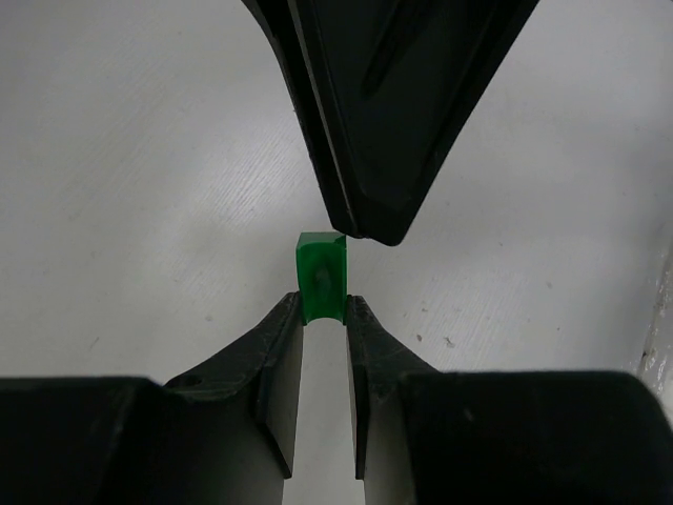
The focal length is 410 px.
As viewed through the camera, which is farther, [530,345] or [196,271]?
[530,345]

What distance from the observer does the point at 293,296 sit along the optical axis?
0.141 meters

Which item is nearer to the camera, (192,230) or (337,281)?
(337,281)

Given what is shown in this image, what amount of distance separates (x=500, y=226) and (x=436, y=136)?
1.072 feet

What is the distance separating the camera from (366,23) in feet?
0.305

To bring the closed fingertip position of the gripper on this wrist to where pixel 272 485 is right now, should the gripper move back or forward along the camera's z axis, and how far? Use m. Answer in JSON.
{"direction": "back", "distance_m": 0.069}

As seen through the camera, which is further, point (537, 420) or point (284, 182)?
point (284, 182)

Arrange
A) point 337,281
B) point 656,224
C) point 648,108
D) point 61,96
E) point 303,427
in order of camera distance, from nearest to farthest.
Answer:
1. point 337,281
2. point 303,427
3. point 61,96
4. point 656,224
5. point 648,108

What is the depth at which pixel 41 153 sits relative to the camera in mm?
325

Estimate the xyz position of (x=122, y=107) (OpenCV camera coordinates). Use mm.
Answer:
(-185, -128, 348)

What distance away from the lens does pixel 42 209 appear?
0.314 meters

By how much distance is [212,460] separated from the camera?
5.1cm

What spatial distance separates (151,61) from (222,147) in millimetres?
103

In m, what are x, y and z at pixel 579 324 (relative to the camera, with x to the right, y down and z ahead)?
(0.230, 0.063, 0.390)

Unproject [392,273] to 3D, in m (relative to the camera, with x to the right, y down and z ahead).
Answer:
(0.047, 0.013, 0.362)

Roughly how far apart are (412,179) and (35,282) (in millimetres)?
317

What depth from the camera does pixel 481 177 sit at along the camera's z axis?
1.334 ft

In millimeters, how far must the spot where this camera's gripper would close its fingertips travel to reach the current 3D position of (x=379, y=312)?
207

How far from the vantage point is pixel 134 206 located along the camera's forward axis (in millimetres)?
329

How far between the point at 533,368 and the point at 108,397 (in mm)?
397

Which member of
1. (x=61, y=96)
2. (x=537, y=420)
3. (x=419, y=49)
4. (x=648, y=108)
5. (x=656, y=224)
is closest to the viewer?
(x=537, y=420)

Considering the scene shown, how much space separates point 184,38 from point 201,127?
0.308 feet

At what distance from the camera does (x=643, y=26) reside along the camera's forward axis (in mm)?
515

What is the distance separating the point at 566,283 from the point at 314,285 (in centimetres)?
34.8

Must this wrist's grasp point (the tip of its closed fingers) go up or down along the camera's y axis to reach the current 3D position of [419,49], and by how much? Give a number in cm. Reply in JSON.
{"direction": "up", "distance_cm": 6.5}

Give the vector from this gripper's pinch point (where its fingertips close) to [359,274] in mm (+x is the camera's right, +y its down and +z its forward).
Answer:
(23, -3, 206)

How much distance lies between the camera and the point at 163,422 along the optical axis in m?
0.038
